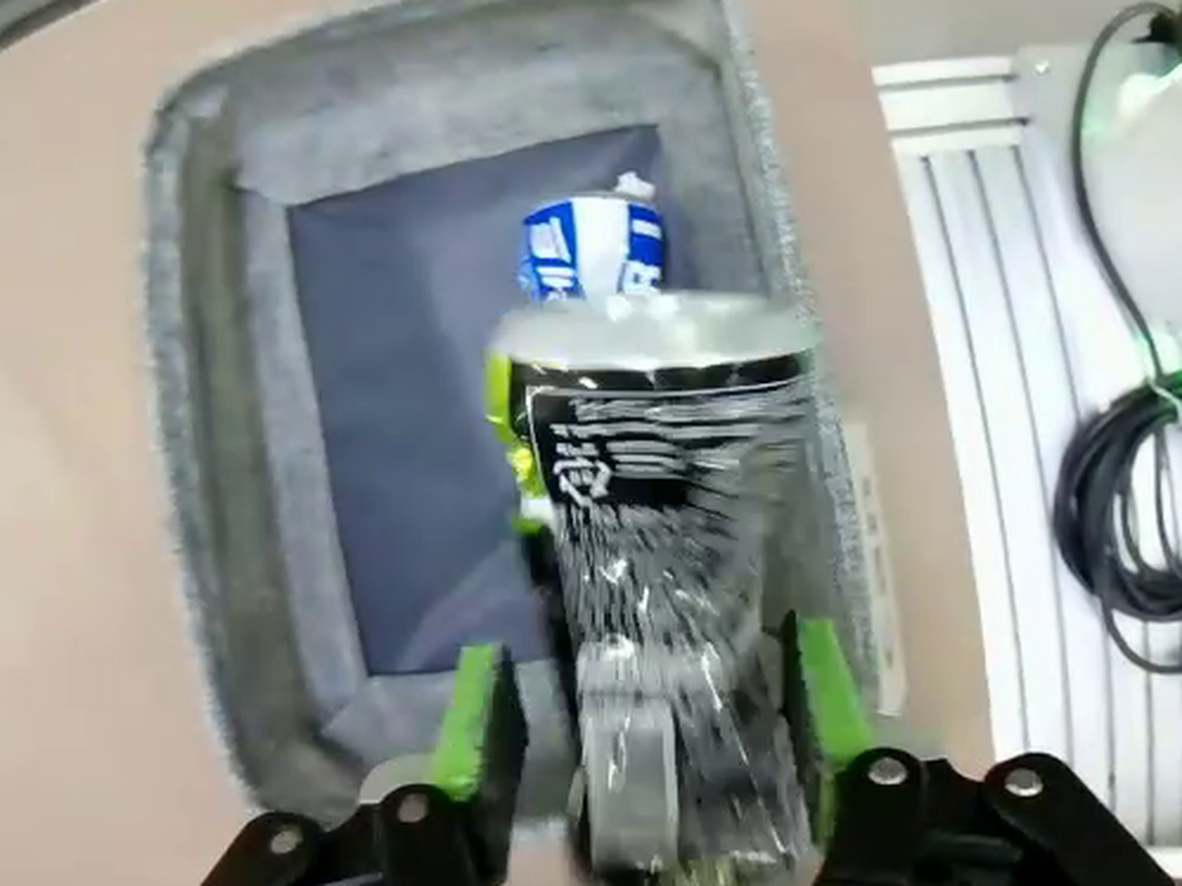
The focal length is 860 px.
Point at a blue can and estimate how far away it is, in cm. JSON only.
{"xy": [593, 242], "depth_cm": 28.7}
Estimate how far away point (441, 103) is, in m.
0.328
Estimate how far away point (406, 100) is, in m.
0.327
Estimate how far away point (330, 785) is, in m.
0.297
